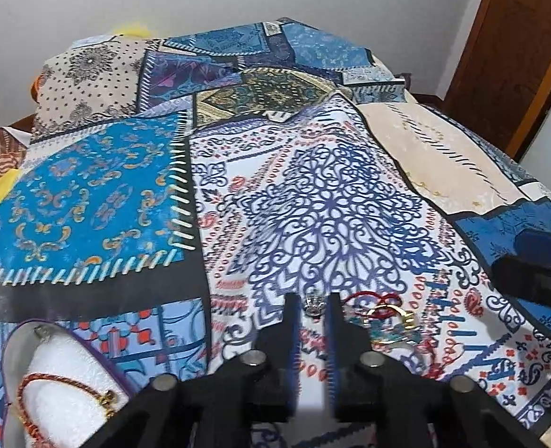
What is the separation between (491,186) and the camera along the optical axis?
8.57 inches

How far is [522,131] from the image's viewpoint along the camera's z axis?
0.826m

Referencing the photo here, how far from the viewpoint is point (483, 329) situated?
0.112m

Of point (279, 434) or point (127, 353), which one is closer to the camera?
point (279, 434)

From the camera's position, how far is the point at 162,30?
41.37 inches

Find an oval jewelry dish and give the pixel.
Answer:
(12, 351)

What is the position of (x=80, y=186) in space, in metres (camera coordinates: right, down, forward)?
(-0.176, -0.034, 0.215)

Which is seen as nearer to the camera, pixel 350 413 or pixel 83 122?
pixel 350 413

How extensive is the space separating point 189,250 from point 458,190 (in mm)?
222

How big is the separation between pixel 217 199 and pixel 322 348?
0.479 feet

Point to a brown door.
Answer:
(535, 20)

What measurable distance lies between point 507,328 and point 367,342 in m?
0.092

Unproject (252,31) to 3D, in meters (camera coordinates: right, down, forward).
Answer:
(-0.077, -0.506, 0.648)

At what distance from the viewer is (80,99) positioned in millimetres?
389

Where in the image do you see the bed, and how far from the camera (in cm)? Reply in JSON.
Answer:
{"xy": [78, 190], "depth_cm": 21.2}

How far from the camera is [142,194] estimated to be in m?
0.212

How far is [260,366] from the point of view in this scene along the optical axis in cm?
7.6

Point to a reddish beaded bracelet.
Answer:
(37, 401)

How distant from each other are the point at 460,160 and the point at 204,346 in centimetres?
28.3

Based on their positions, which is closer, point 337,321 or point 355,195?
point 337,321

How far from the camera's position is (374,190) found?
0.580 feet
